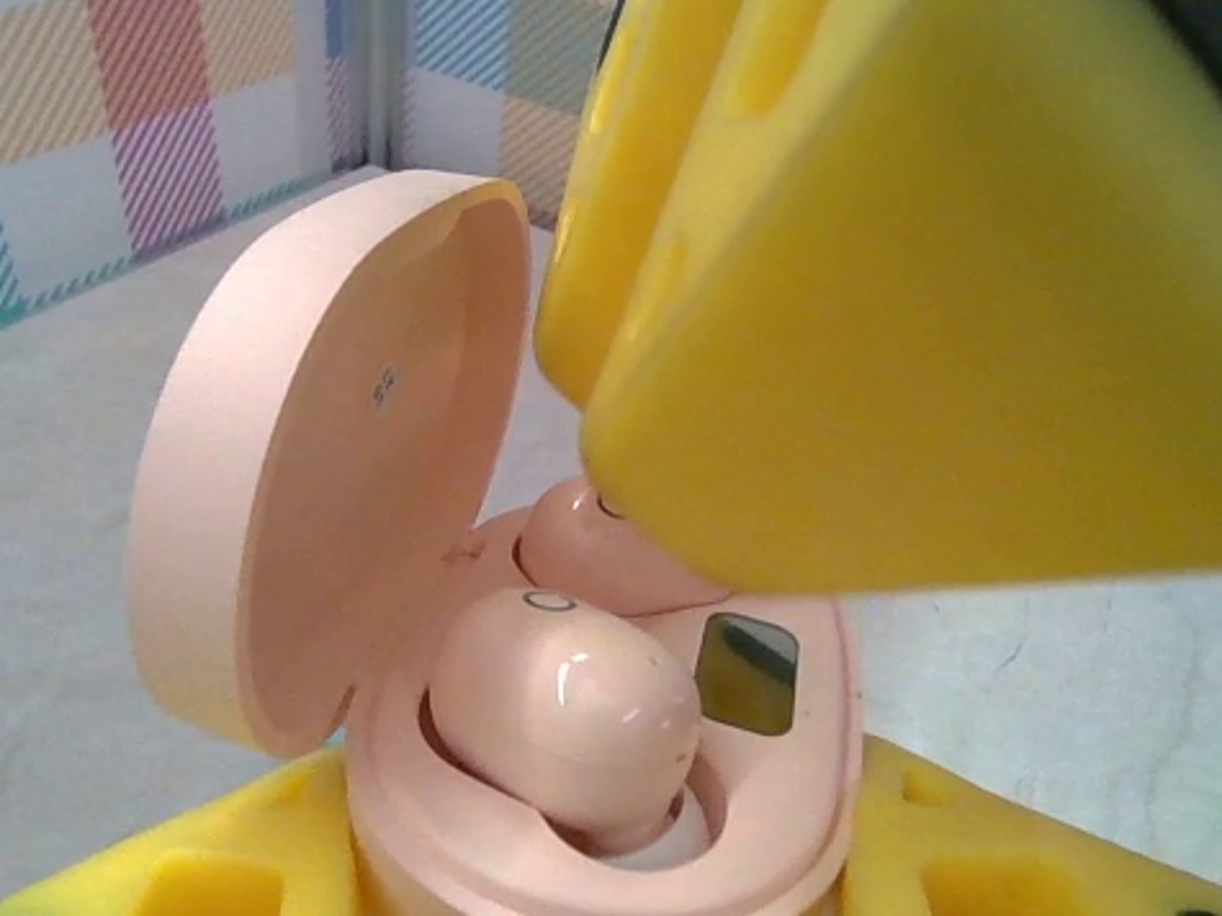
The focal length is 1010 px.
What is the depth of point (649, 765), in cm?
6.7
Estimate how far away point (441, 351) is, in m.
0.091
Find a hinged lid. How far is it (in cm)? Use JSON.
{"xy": [315, 479], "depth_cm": 6.8}
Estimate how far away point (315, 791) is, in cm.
8.3
